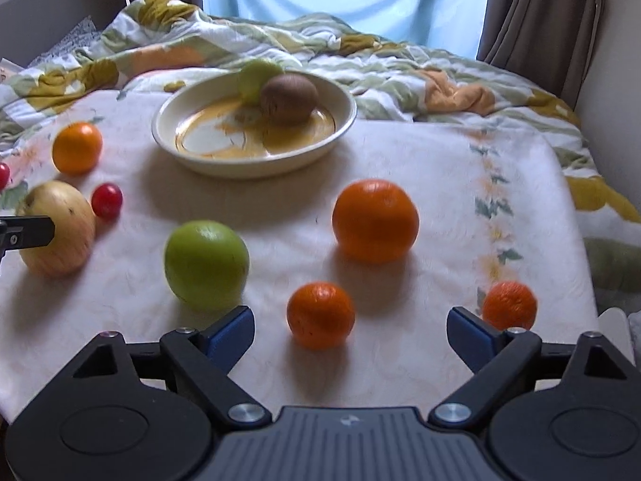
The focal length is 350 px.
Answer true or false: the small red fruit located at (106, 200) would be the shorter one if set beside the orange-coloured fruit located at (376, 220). True.
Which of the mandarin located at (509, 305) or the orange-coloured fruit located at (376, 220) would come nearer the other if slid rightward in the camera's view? The orange-coloured fruit.
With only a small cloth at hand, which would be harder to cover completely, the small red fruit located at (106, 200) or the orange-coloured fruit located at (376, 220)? The orange-coloured fruit.
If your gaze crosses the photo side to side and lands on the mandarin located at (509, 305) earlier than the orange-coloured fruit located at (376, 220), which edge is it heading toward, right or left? Left.
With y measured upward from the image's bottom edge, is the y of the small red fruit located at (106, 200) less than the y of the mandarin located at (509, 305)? No.
